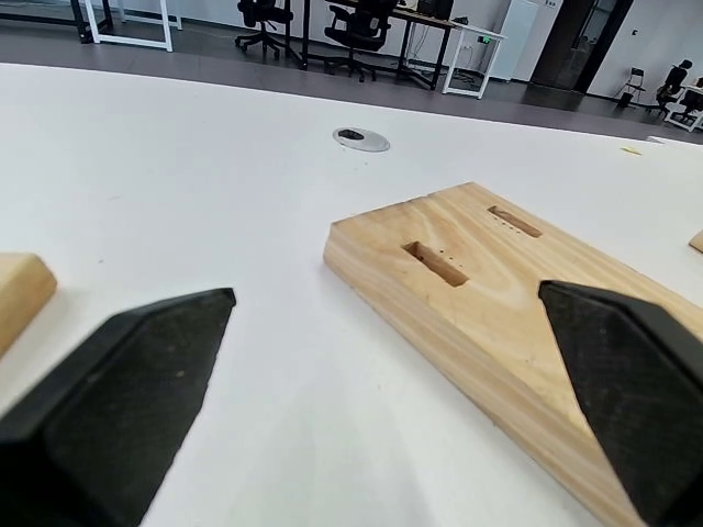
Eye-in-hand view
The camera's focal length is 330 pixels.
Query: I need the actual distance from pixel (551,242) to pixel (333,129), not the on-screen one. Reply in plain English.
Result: Taking depth into account, pixel (551,242) and pixel (333,129) are 0.264 meters apart.
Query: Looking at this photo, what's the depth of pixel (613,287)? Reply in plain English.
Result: The camera depth at pixel (613,287) is 0.191 meters.
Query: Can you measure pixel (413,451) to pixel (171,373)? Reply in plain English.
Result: The actual distance between pixel (413,451) and pixel (171,373) is close to 0.091 meters.
